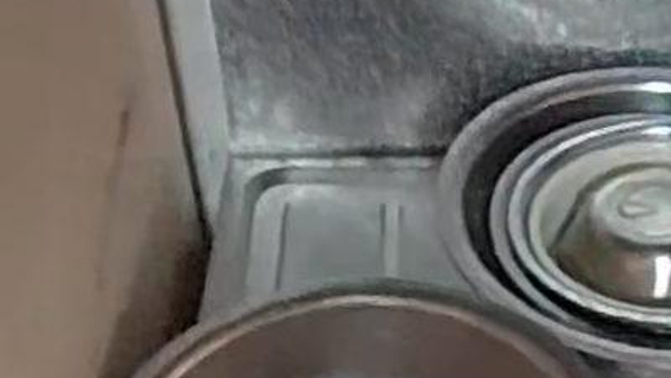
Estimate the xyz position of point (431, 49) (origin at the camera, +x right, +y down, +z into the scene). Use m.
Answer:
(0.086, -0.124, 1.090)

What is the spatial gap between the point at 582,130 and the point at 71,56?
0.407m

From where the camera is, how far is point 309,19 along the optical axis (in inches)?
42.48

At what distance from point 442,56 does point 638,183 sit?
22.8 centimetres

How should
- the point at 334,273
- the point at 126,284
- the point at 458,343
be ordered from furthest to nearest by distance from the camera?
the point at 334,273
the point at 126,284
the point at 458,343

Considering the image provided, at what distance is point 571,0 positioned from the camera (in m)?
1.039

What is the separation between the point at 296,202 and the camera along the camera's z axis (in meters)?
1.118

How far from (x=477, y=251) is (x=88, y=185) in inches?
11.07

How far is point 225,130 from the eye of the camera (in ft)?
3.761

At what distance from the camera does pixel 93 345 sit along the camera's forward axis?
83.5cm

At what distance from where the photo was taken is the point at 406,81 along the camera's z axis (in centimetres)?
111.0

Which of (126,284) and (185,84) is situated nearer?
(126,284)

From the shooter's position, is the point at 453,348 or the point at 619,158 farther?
the point at 619,158

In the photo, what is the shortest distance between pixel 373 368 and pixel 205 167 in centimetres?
39.5

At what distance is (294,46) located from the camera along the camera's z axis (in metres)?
1.099

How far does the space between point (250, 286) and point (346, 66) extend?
223 millimetres

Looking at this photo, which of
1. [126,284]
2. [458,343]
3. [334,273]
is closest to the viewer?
[458,343]

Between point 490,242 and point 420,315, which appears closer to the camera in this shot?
point 420,315

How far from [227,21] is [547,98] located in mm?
288

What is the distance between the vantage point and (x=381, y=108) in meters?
1.135

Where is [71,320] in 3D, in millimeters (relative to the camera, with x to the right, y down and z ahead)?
(-171, 85, 807)

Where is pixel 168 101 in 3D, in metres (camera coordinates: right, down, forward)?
(-0.138, -0.072, 1.038)

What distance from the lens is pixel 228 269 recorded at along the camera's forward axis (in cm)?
106.0
